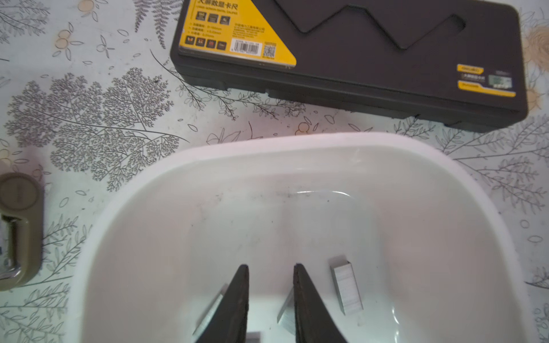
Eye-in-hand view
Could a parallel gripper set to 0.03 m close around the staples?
yes
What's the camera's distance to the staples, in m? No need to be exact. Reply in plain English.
Close to 0.12 m.
